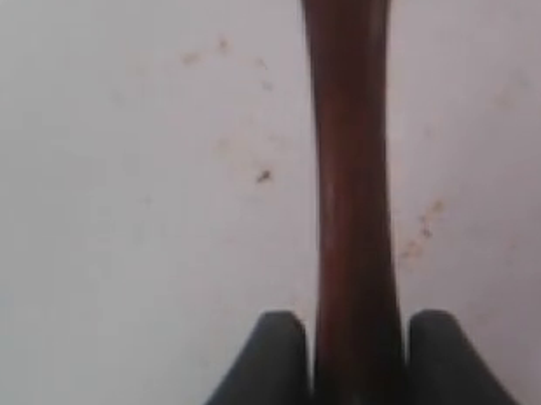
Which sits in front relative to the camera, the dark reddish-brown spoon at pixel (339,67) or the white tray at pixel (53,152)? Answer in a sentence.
Of the dark reddish-brown spoon at pixel (339,67) and the white tray at pixel (53,152), nearest the camera position is the dark reddish-brown spoon.
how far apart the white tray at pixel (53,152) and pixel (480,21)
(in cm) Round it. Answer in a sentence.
The white tray at pixel (53,152) and pixel (480,21) sit about 8 cm from each other.
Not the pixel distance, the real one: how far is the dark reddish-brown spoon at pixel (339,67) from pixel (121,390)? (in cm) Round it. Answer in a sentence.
distance from the dark reddish-brown spoon at pixel (339,67) to pixel (121,390) is roughly 8 cm
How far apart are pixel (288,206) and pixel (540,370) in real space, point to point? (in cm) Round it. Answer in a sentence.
The distance from pixel (288,206) to pixel (540,370) is 5 cm.
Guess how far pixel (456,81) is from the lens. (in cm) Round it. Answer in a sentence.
The camera depth at pixel (456,81) is 14 cm.
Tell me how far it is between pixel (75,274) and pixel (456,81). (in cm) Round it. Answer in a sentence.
A string stretched from pixel (75,274) to pixel (456,81) would measure 7 cm.
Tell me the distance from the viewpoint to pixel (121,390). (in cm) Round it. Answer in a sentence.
Looking through the camera, pixel (121,390) is about 16 cm away.
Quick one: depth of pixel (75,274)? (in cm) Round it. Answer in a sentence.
In this image, the depth of pixel (75,274) is roughly 16 cm.
